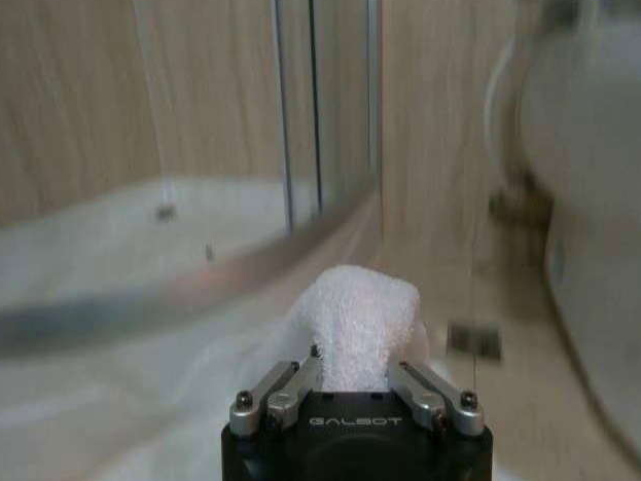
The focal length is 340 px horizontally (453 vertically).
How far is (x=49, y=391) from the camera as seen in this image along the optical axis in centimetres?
49.5

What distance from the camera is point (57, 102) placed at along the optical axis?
3.297ft

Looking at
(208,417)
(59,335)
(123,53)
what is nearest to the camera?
(59,335)

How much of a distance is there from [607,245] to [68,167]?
1331mm

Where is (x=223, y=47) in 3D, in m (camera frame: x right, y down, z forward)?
(-0.319, -0.480, 1.116)

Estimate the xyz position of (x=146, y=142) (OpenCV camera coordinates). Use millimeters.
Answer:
(-664, -283, 1293)

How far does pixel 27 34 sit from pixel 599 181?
1.327m

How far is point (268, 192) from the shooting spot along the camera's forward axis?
3.799 ft

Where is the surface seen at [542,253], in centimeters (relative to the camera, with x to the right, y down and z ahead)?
(61.5, 2.6, 90.5)

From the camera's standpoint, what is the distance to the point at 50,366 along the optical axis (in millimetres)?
493

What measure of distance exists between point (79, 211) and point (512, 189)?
1283mm

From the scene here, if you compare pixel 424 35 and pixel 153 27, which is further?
pixel 153 27

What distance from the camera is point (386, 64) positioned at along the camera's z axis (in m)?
0.952

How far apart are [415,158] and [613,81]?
609 millimetres

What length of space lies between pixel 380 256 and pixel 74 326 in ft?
2.461

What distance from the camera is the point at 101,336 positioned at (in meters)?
0.493

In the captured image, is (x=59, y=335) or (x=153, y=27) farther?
(x=153, y=27)

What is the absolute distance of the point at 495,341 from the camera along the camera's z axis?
664mm

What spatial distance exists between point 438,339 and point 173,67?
1122 mm

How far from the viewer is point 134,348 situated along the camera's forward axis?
0.507 m

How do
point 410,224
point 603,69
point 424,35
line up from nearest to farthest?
point 603,69, point 424,35, point 410,224

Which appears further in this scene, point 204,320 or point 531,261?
point 531,261

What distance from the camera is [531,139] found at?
63.5 centimetres
